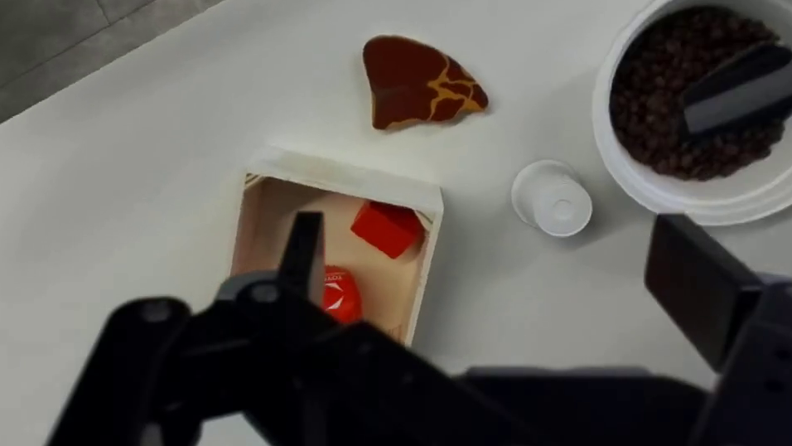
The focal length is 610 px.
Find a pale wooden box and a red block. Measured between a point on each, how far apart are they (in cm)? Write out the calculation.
Pale wooden box: at (275, 193), depth: about 45.1 cm
Red block: at (385, 226), depth: about 41.3 cm
Difference in the image plane: about 8.3 cm
Depth difference = 45.1 - 41.3 = 3.8 cm
Total distance = sqrt(difference in the image plane^2 + depth difference^2) = sqrt(8.3^2 + 3.8^2) = 9.1 cm
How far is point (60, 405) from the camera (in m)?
0.507
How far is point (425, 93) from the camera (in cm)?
41.9
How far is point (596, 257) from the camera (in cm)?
44.5
